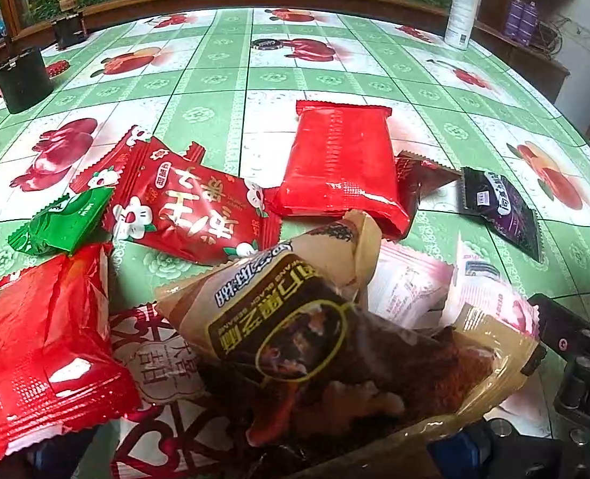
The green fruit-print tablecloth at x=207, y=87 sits 24.7 cm from the camera.
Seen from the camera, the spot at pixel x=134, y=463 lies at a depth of 8.1 cm.
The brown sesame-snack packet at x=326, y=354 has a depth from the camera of 6.8 cm.
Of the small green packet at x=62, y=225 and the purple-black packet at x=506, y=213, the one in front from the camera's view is the small green packet.
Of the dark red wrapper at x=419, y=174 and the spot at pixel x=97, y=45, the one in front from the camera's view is the dark red wrapper at x=419, y=174.
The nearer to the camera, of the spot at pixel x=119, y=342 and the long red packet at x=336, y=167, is the spot at pixel x=119, y=342.
